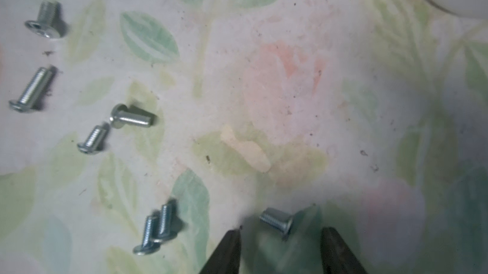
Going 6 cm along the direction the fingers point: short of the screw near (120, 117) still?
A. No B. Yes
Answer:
A. No
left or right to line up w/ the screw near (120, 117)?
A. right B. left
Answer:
B. left
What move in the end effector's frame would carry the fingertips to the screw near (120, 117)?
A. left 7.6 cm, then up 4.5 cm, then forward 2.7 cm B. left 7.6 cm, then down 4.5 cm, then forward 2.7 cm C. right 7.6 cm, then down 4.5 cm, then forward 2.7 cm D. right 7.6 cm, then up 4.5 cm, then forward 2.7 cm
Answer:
A. left 7.6 cm, then up 4.5 cm, then forward 2.7 cm
